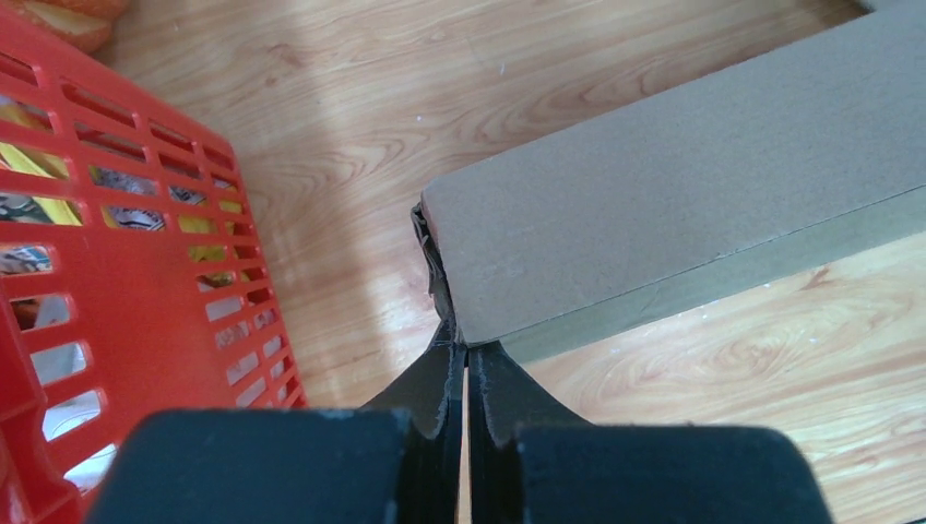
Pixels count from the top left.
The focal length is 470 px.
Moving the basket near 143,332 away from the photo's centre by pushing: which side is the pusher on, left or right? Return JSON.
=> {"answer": "right"}
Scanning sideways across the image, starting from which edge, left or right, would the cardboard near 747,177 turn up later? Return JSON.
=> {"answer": "left"}
